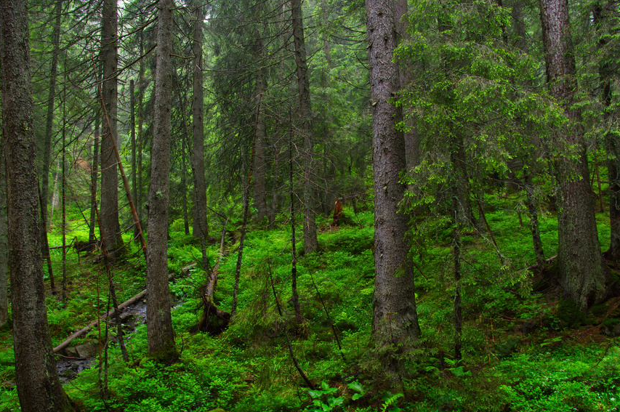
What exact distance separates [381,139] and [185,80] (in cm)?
1064

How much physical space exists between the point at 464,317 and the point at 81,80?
361 inches

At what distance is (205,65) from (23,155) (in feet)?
41.6

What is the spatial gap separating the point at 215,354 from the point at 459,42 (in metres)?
6.90

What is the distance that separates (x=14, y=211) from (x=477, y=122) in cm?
645

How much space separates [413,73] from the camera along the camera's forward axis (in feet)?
22.9

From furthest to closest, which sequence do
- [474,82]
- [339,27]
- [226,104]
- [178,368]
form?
[226,104] → [339,27] → [178,368] → [474,82]

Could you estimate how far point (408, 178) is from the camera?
18.2 ft

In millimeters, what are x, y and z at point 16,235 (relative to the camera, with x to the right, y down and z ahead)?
(-3853, 398, 5042)

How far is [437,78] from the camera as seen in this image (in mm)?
5574

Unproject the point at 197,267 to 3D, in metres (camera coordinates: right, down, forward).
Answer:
(-3.65, 2.00, 12.19)

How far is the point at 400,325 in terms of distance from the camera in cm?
565

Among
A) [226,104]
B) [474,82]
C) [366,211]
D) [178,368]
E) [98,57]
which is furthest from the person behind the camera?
[366,211]

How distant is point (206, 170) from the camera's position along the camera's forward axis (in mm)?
20220

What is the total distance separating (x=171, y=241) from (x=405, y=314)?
12.6 metres

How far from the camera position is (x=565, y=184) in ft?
23.0

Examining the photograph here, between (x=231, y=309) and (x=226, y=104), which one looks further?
(x=226, y=104)

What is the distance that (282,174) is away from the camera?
36.5 feet

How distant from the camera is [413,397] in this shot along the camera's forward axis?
511 centimetres

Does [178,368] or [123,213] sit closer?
[178,368]

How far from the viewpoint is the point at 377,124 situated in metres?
6.06

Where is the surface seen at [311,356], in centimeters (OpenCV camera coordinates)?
(4, 279, 679)

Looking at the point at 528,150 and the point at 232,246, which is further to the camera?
the point at 232,246
